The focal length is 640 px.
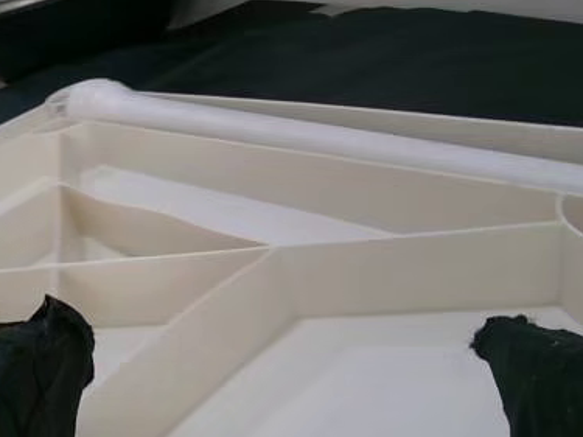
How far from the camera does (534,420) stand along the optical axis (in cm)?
8.6

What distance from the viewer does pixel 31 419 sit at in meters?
0.075

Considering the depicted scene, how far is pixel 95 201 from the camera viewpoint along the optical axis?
33.1 cm

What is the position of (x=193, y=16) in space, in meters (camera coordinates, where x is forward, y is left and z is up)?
(0.880, 0.135, 0.275)

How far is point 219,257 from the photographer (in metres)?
0.226

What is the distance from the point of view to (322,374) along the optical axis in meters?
0.199

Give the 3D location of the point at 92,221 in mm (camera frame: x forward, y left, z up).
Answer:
(334, 107, -2)

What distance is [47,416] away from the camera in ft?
0.262

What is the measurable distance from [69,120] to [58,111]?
0.82 inches

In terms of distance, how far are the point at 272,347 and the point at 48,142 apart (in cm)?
27.0

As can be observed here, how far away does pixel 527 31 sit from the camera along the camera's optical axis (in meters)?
0.518

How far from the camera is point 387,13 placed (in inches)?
25.68

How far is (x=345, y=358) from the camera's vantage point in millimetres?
202

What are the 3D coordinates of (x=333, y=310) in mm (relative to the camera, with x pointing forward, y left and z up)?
(218, -14, -32)

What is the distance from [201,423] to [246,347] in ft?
0.100
